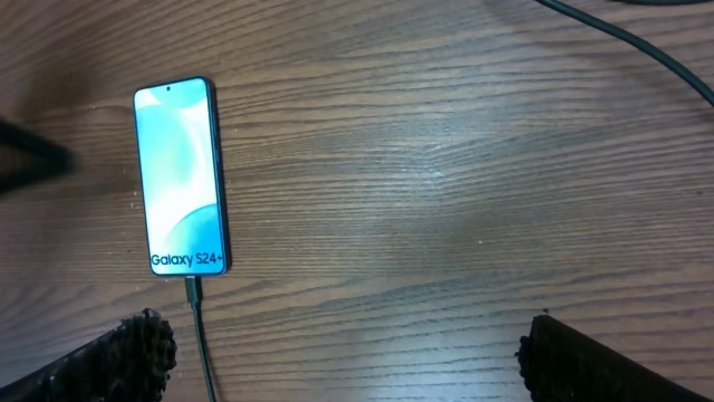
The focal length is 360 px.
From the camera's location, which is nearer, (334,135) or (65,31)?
(334,135)

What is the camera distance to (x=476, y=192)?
0.245 metres

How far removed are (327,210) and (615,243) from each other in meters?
0.191

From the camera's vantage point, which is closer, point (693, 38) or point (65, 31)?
point (693, 38)

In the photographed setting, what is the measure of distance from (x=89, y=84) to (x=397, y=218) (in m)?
0.298

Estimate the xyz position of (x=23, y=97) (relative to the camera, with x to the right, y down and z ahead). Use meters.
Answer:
(-0.313, -0.096, 0.340)

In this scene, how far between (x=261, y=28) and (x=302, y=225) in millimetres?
154

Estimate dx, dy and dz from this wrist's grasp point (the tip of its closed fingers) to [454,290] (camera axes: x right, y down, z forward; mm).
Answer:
(70, 29, 157)

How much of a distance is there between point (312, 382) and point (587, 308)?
0.203m

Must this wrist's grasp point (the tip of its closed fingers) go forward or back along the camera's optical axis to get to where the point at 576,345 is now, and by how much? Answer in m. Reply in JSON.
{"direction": "back", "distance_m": 0.019}

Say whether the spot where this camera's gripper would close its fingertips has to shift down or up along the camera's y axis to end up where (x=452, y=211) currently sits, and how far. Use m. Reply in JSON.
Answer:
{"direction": "up", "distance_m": 0.026}

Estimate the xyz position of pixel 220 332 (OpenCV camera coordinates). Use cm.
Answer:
(-11.1, 11.0, 29.9)

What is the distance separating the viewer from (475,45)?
24.0 centimetres

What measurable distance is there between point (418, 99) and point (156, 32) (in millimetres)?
228

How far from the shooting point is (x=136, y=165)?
312 mm

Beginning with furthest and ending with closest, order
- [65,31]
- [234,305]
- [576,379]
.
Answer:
[65,31]
[234,305]
[576,379]

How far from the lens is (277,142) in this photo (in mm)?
279

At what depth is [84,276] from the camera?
0.332 m

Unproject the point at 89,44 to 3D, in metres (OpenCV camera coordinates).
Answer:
(-0.235, -0.138, 0.319)

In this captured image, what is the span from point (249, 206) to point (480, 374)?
21.0 centimetres

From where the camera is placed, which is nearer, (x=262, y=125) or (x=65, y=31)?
(x=262, y=125)

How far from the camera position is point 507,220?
24.1 cm

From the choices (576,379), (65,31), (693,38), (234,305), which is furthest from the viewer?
(65,31)

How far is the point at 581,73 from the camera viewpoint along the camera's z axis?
22.6cm

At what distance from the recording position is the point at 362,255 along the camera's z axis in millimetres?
267

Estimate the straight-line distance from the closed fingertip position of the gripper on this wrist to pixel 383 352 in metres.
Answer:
0.190

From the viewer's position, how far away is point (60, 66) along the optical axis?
32.8 centimetres
